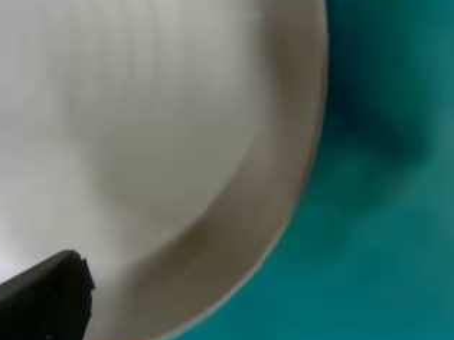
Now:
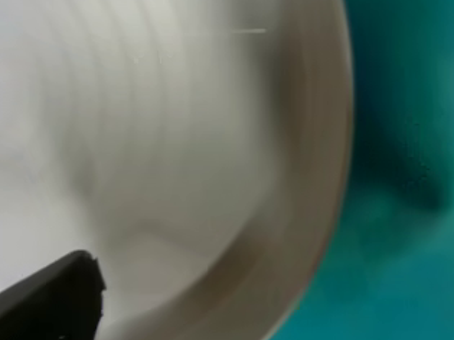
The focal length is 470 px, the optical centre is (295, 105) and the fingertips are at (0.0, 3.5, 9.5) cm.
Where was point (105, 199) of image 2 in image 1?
[107, 158]
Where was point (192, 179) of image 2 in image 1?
[184, 140]
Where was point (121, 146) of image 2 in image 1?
[122, 113]
